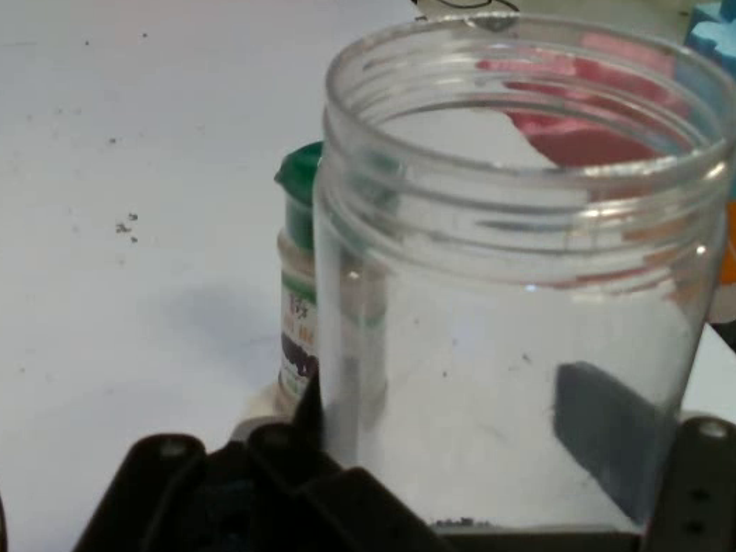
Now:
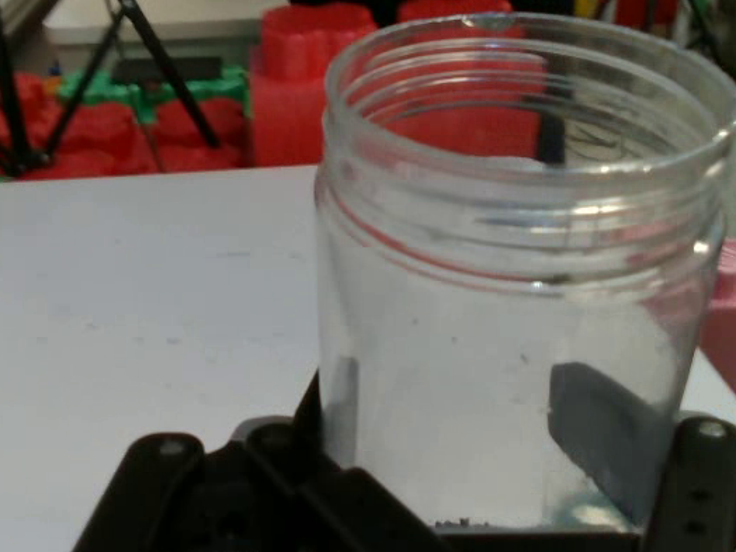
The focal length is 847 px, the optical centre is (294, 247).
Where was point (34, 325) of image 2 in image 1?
out of view
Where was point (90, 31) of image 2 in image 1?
out of view
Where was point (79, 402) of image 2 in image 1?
out of view
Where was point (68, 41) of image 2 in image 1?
out of view
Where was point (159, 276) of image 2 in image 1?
out of view
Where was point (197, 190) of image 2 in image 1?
out of view
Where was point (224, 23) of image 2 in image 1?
out of view
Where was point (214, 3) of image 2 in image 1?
out of view
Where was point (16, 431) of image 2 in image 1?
out of view
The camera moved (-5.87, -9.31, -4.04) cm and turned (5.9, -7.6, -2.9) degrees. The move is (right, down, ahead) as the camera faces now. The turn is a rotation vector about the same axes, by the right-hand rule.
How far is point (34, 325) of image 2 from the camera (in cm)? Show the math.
Same point in image 1: out of view, so can't triangulate
Depth by eye ≈ 61.1 cm
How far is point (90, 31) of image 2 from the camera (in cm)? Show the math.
Same point in image 1: out of view, so can't triangulate
Depth by eye ≈ 130.9 cm
